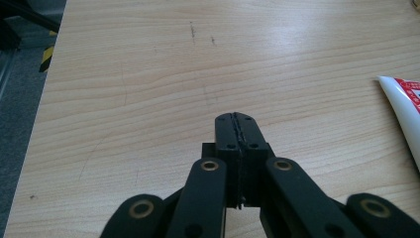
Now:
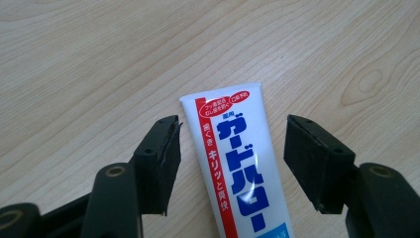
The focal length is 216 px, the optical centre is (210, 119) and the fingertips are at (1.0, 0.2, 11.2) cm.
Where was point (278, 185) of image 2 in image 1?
out of view
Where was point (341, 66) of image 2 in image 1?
out of view
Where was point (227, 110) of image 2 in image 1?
out of view
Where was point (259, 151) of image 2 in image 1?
out of view
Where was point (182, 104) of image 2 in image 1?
[380, 79]
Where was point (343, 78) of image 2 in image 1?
out of view
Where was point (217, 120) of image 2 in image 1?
[418, 92]
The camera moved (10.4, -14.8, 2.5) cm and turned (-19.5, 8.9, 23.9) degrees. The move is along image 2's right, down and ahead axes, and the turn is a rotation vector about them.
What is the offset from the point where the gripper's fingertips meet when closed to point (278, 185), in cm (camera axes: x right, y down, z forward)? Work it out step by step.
Match in image 1: out of view, so can't triangulate
Depth ≈ 13.2 cm
Right of the camera = (x − centre x) × depth / focal length = (278 − 210) × 13.2 / 216 = 4.2 cm
Down from the camera = (y − centre y) × depth / focal length = (185 − 119) × 13.2 / 216 = 4.0 cm
Offset = (right, down, depth) − fingertips = (4.2, 4.0, 13.2) − (1.0, 0.2, 11.2) = (3.2, 3.8, 2.0) cm
Between the fingers? no
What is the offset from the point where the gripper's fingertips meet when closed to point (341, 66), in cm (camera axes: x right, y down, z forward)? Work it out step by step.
Match in image 1: out of view, so can't triangulate
Depth ≈ 17.3 cm
Right of the camera = (x − centre x) × depth / focal length = (341 − 210) × 17.3 / 216 = 10.5 cm
Down from the camera = (y − centre y) × depth / focal length = (66 − 119) × 17.3 / 216 = -4.2 cm
Offset = (right, down, depth) − fingertips = (10.5, -4.2, 17.3) − (1.0, 0.2, 11.2) = (9.5, -4.4, 6.1) cm
Between the fingers? no
